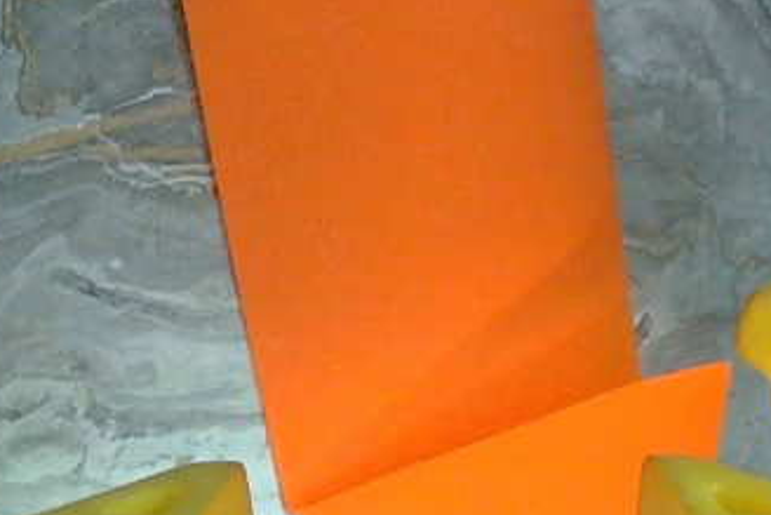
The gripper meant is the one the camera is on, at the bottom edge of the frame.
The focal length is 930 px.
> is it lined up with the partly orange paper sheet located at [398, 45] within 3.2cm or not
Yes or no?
Yes.
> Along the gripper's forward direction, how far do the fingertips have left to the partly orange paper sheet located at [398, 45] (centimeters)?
~9.3cm.
